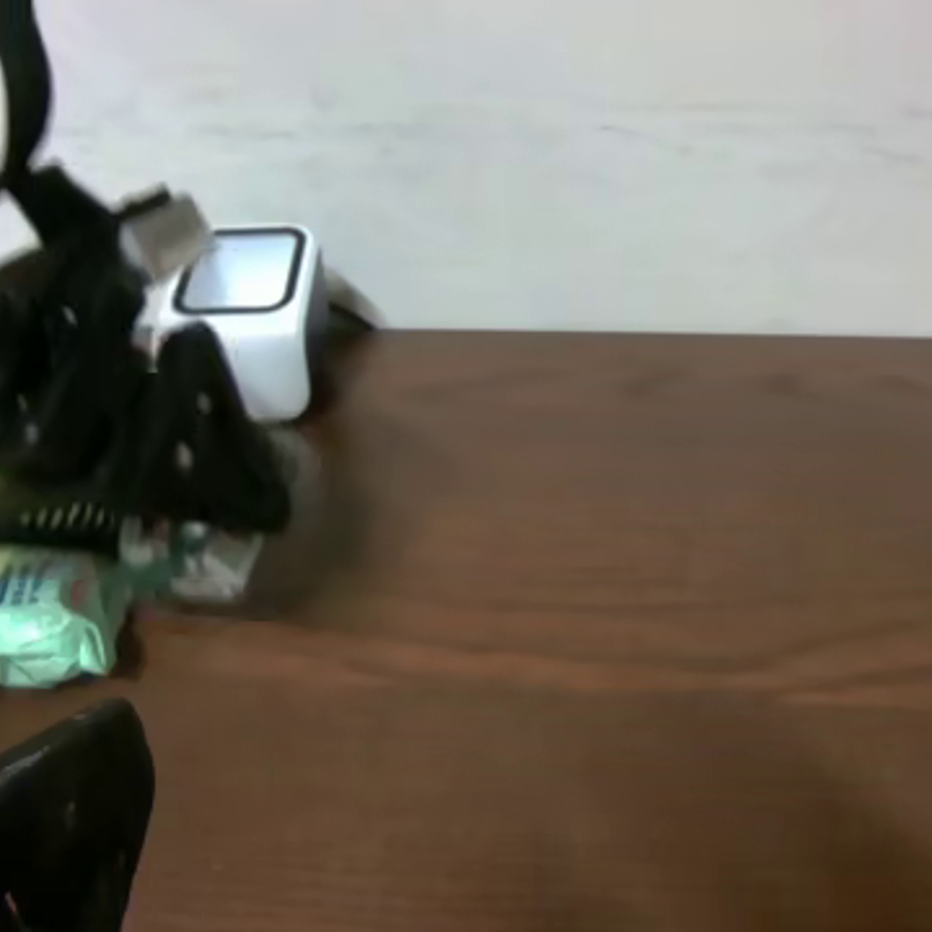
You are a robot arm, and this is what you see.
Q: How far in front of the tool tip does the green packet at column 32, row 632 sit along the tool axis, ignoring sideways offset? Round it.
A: ~18 cm
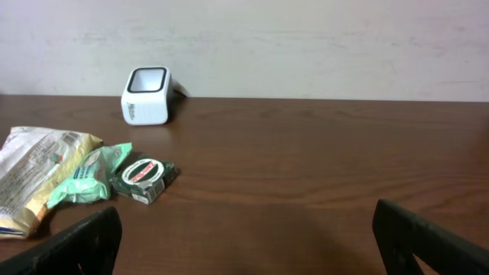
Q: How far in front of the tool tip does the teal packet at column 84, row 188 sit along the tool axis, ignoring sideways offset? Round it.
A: ~18 cm
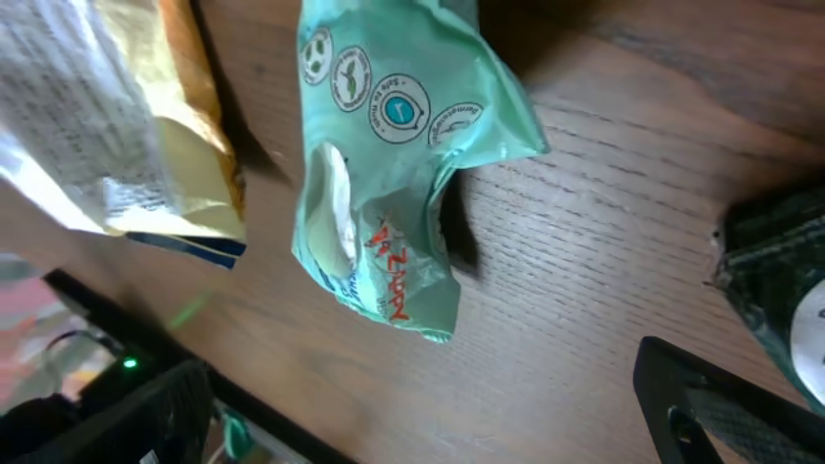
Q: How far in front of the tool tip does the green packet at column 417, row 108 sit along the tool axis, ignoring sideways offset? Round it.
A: ~2 cm
